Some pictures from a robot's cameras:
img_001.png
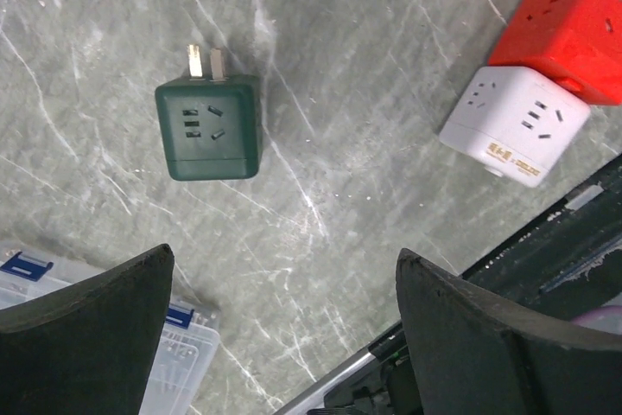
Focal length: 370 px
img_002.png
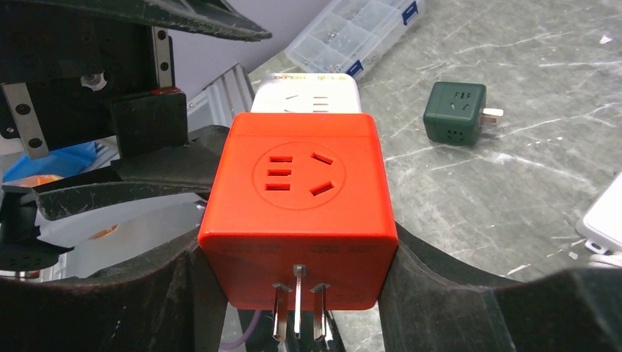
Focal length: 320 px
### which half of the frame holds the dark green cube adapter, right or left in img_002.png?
right

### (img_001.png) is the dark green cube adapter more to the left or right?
left

